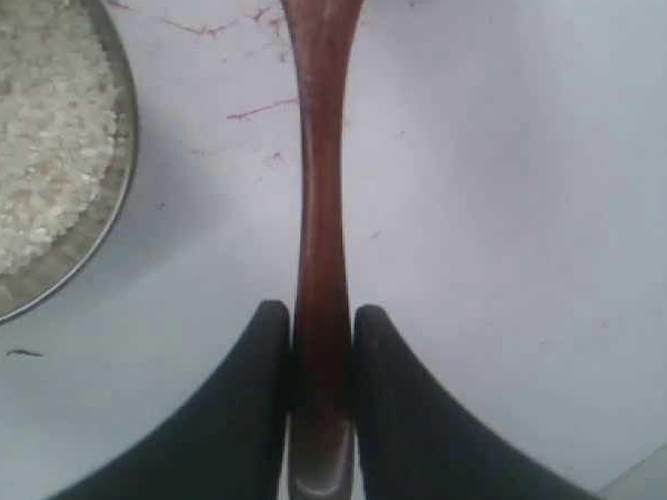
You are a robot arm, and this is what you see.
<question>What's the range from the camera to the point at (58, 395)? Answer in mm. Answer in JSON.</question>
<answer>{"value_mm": 261}</answer>
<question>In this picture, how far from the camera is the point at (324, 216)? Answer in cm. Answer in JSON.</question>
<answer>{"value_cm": 11.0}</answer>
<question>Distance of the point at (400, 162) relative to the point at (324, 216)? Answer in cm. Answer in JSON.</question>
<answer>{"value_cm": 17.1}</answer>
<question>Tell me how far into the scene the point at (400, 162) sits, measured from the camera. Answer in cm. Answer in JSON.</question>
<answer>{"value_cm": 27.4}</answer>
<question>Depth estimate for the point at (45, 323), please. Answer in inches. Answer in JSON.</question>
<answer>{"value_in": 9.7}</answer>
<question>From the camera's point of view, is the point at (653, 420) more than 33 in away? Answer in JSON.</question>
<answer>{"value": false}</answer>
